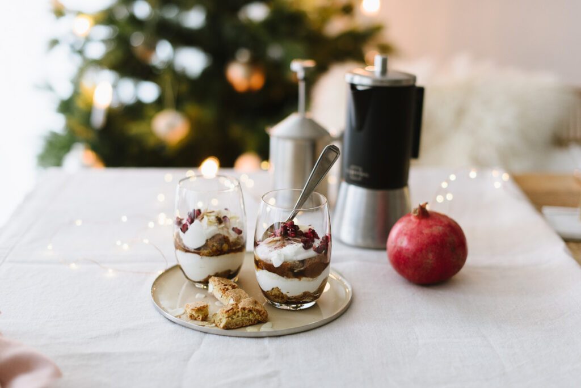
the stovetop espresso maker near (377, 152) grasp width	8.8 centimetres
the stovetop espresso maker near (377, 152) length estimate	22.8 centimetres
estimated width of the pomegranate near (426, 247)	8.6 centimetres
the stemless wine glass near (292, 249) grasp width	7.3 centimetres
